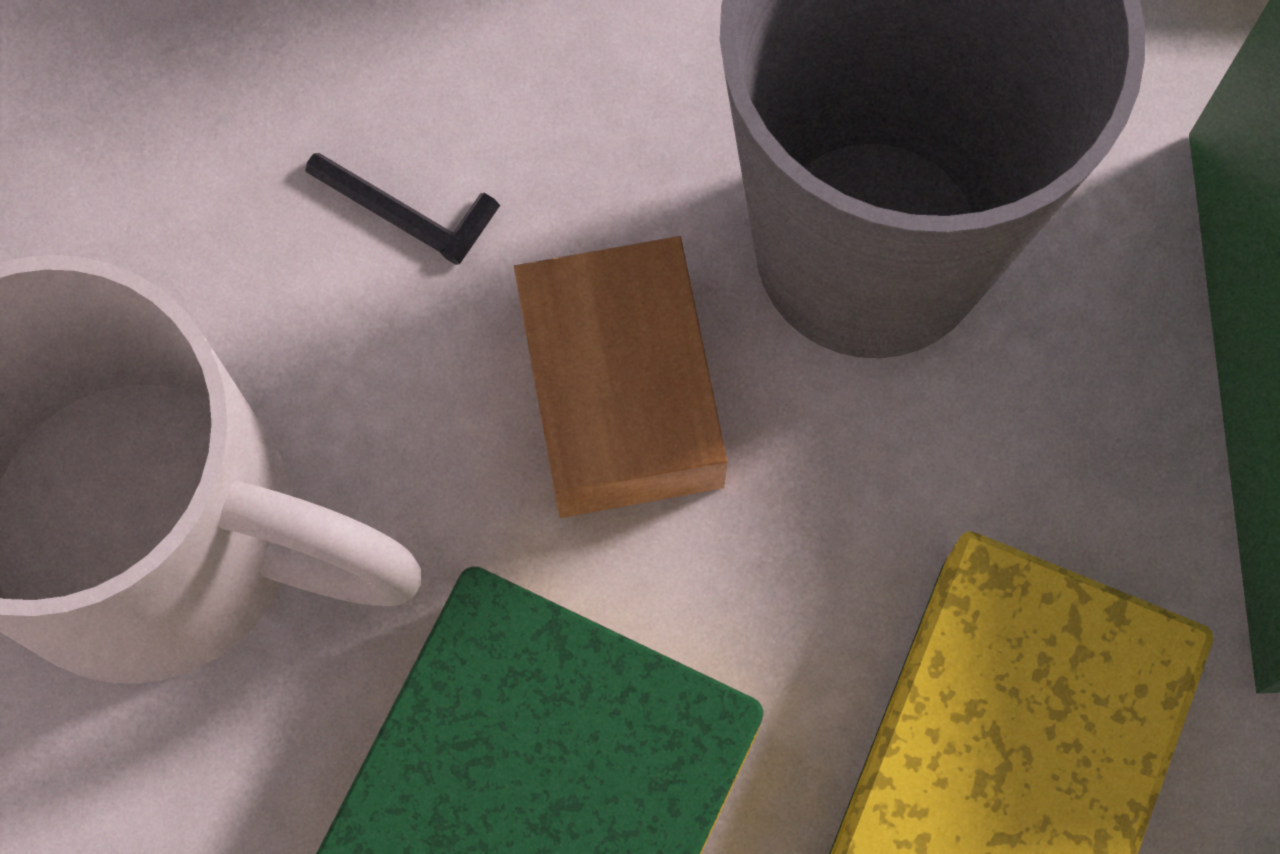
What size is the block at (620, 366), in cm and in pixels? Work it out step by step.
Physical span ≈ 5.7 cm
Edge pixels: (599, 250), (645, 502)
Span in pixels = √((645 − 599)² + (502 − 250)²) = 256 px
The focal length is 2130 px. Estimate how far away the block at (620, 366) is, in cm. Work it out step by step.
Depth = focal length × physical span ÷ span in pixels = 2130 × 5.7 ÷ 256 = 47.4 cm
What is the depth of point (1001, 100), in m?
0.460
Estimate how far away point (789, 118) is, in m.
0.473
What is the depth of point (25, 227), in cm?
50.3
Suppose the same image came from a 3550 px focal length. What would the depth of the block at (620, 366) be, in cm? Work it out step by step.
Depth = focal length × physical span ÷ span in pixels = 3550 × 5.7 ÷ 256 = 79.0 cm
